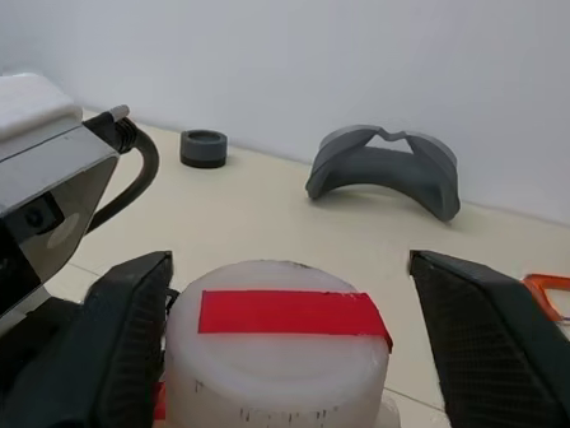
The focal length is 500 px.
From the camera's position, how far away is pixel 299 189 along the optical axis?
2.045 ft

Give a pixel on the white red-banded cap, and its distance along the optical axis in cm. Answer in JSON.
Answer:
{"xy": [280, 385], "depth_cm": 8.1}

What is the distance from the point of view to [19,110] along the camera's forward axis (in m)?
0.093

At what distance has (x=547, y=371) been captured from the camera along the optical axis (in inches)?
2.54

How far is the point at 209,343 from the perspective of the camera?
86mm

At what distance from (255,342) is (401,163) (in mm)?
522

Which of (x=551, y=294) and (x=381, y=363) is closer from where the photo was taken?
(x=381, y=363)

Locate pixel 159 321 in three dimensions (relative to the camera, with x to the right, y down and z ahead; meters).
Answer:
(-0.023, 0.019, 0.088)

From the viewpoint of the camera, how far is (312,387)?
82 millimetres

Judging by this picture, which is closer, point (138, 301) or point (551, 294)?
point (138, 301)

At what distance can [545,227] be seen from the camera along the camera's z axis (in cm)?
61.3

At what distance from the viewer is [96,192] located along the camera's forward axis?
0.116m

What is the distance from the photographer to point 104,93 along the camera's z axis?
80.3 centimetres

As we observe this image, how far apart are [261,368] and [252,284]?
0.021 metres

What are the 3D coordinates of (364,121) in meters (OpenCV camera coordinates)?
(0.103, -0.120, 0.667)

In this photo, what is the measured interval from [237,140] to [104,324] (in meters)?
0.691

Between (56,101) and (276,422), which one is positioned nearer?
(276,422)

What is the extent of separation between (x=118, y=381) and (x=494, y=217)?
0.620 m
